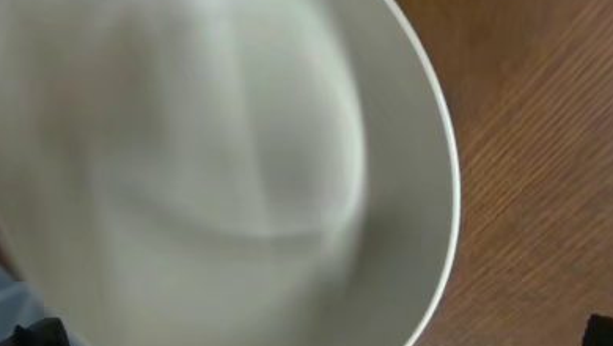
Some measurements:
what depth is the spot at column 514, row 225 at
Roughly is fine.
0.20 meters.
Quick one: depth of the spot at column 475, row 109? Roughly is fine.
0.19 meters.
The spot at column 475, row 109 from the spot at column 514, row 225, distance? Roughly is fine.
0.05 meters.
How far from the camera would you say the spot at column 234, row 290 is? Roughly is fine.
0.25 meters.
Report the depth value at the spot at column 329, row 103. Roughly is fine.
0.21 meters.
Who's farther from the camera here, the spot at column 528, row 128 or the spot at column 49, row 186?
The spot at column 49, row 186.
